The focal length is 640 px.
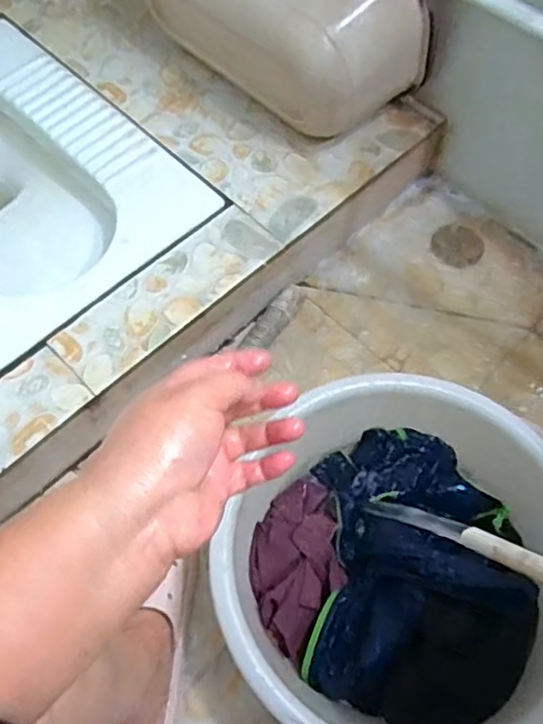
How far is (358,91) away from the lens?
0.80m

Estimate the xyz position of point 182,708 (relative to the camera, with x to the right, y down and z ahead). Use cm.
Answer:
(-9.1, 35.5, 64.9)

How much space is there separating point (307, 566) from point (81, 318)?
1.275ft

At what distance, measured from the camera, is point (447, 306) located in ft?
2.98

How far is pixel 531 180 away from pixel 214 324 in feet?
1.63

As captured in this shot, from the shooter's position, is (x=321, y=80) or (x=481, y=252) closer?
(x=321, y=80)

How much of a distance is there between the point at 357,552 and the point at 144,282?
1.326 ft

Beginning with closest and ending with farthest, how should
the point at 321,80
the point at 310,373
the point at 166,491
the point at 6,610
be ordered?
the point at 6,610 → the point at 166,491 → the point at 321,80 → the point at 310,373

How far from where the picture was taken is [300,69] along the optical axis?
2.513ft

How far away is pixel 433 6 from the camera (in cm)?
76.5

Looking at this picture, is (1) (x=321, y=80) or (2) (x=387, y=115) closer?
(1) (x=321, y=80)

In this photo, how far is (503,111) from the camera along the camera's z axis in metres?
0.87

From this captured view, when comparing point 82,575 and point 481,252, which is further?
point 481,252

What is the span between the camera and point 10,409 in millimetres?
702

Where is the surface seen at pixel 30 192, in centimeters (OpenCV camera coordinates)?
(-38.2, -26.9, 100.8)

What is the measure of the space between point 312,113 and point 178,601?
0.60 m

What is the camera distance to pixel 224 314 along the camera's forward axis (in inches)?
31.55

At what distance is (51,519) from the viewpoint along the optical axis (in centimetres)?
25.4

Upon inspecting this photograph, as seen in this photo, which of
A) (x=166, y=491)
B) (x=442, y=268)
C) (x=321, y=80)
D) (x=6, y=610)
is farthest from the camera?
(x=442, y=268)

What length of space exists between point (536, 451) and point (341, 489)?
8.01 inches

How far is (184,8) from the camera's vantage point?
89.2 cm

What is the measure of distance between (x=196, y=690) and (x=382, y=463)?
308 mm

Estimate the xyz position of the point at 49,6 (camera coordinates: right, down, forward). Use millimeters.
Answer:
(-359, -575, 1031)
